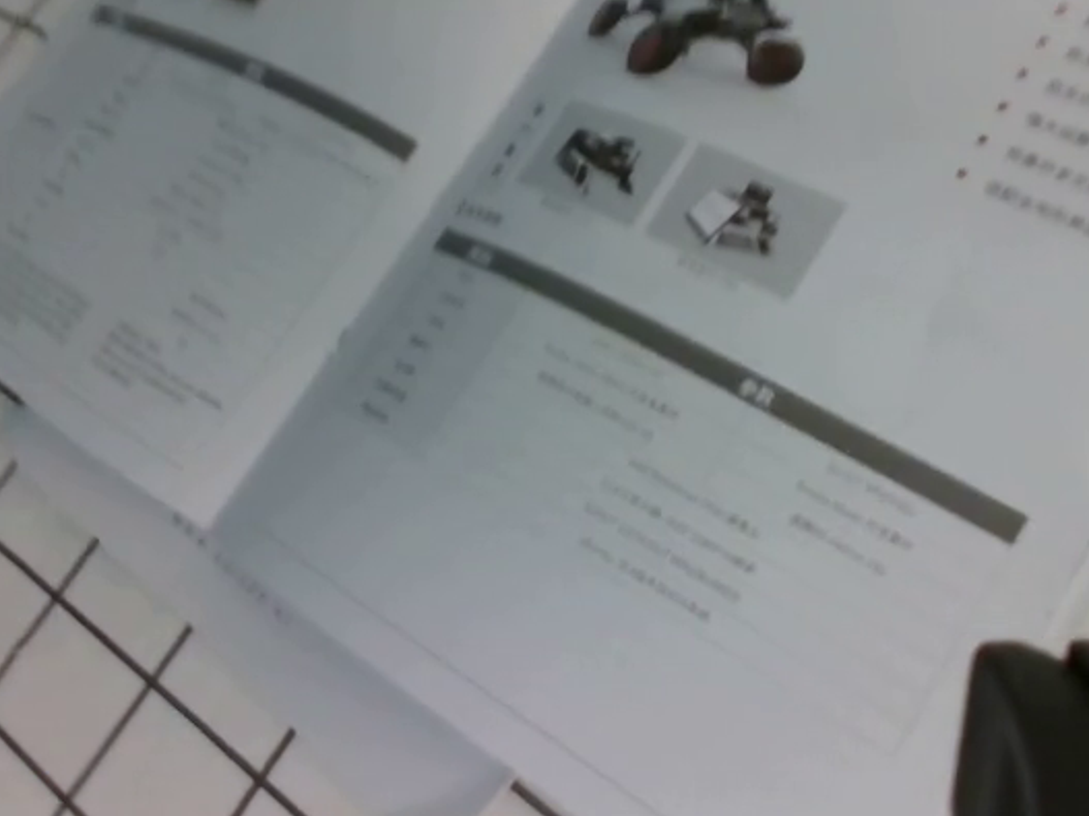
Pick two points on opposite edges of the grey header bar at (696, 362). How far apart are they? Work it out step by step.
True size ≈ 17.7 cm
Edges: (444, 233), (1022, 529)
Size in the image = √((1022 − 444)² + (529 − 233)²) = 649 px
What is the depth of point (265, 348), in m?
0.37
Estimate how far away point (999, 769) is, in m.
0.10
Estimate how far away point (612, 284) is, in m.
0.34
